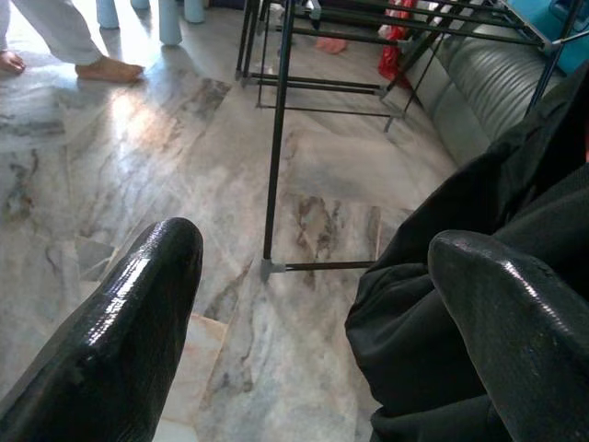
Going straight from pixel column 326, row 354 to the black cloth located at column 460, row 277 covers 771 mm.
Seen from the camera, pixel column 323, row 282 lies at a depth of 917 mm.
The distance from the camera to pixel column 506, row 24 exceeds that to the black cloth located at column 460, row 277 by 783 mm.
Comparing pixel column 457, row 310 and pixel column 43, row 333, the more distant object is pixel column 43, row 333.
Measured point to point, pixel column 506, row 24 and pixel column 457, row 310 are 1016 mm apart.
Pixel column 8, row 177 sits 925 mm from the camera.
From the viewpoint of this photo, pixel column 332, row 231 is 1014 mm away.
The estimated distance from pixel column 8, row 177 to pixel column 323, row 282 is 823 mm.
